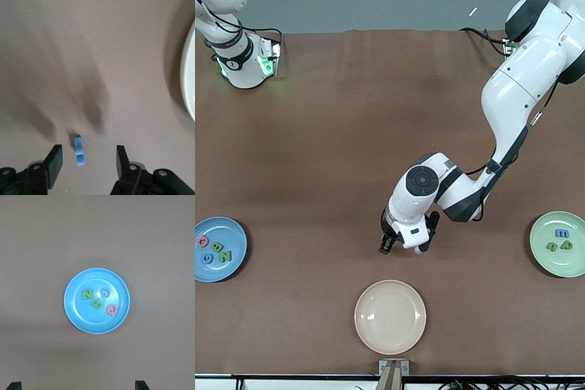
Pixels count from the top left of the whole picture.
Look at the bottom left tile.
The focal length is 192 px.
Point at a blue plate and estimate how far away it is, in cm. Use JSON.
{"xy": [80, 318], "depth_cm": 59.8}
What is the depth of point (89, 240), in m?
0.592
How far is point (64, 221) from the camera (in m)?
0.594
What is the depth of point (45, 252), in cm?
60.4
